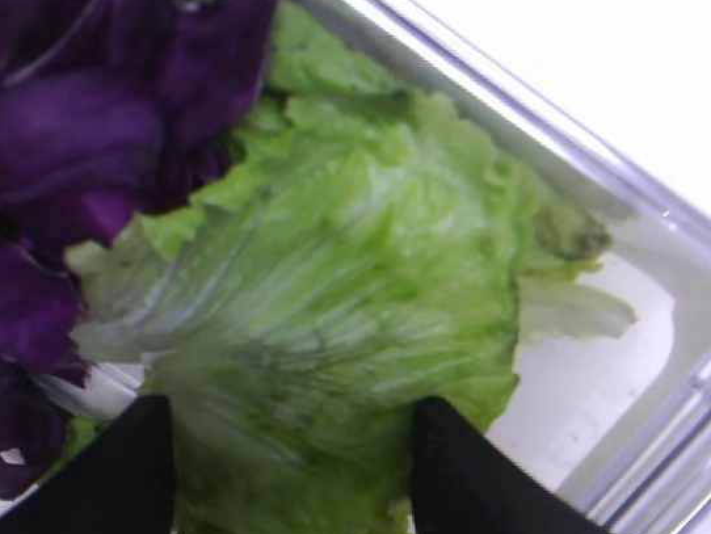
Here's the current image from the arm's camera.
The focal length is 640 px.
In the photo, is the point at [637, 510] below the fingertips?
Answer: Yes.
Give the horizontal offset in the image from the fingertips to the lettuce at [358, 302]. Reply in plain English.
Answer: The side-to-side move that centers the gripper on the lettuce at [358, 302] is 12 millimeters right.
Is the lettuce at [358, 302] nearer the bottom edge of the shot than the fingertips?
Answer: No.
